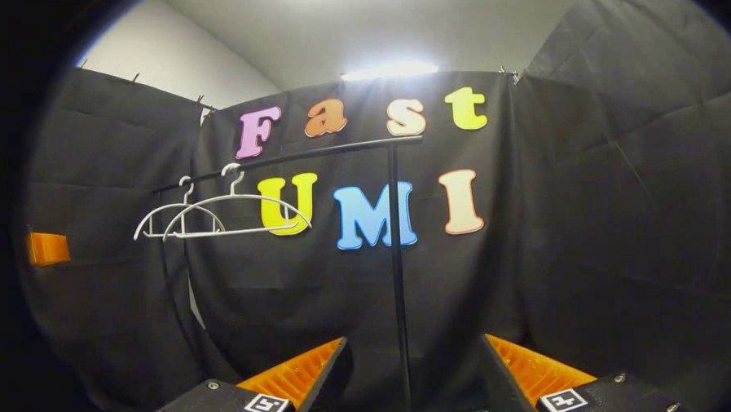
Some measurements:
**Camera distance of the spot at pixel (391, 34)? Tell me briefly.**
88.7 in or so.

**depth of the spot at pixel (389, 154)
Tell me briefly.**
19.0 in or so.

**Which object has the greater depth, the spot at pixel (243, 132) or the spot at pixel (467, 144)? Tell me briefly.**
My answer is the spot at pixel (243, 132).

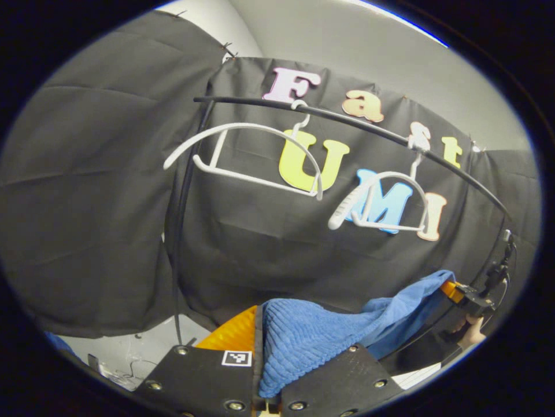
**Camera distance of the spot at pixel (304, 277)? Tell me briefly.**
37.2 in or so.

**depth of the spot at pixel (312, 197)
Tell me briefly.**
35.5 in or so.

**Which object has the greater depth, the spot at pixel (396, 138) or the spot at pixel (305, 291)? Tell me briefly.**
My answer is the spot at pixel (305, 291).

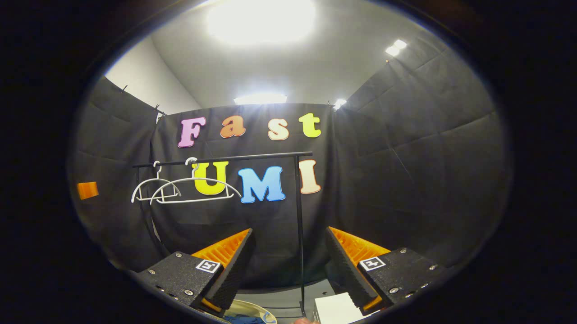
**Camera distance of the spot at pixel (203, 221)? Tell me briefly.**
34.1 in or so.

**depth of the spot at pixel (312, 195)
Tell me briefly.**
43.3 in or so.

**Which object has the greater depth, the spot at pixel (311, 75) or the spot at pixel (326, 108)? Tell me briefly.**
My answer is the spot at pixel (311, 75).

